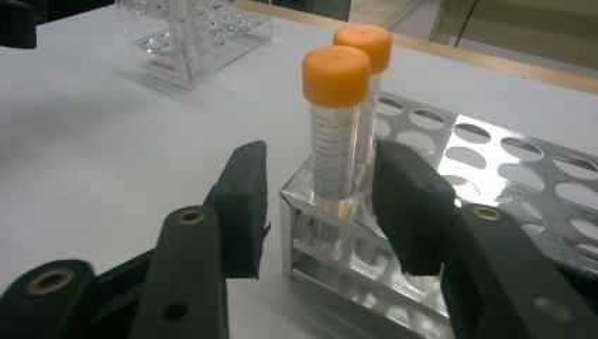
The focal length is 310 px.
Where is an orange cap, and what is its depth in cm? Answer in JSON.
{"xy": [337, 68], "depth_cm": 8.7}
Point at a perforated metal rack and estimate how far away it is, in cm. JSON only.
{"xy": [511, 173], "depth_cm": 13.9}
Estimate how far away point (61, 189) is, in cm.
21.9
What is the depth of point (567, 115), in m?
0.31
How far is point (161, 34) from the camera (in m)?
0.30
